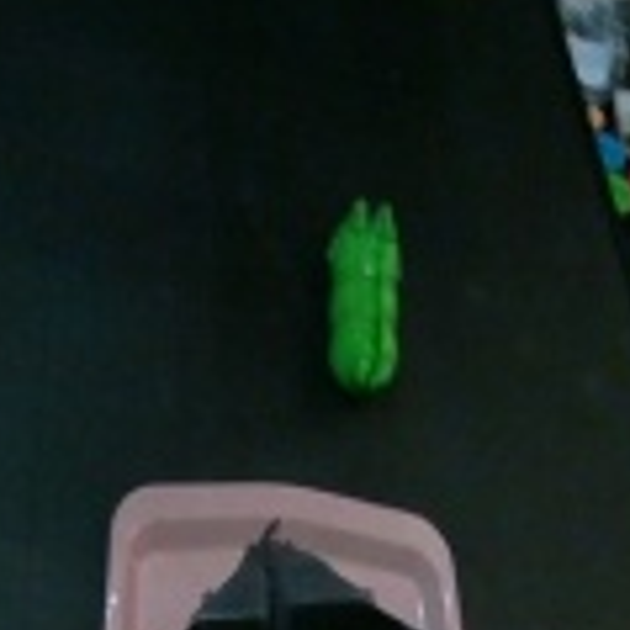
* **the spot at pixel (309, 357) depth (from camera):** 39.6 centimeters
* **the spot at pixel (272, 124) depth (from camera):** 46.0 centimeters
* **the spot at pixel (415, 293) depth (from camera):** 43.2 centimeters
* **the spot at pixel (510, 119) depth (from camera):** 51.6 centimeters
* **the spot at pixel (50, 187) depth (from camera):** 40.1 centimeters
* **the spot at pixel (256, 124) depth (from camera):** 45.7 centimeters
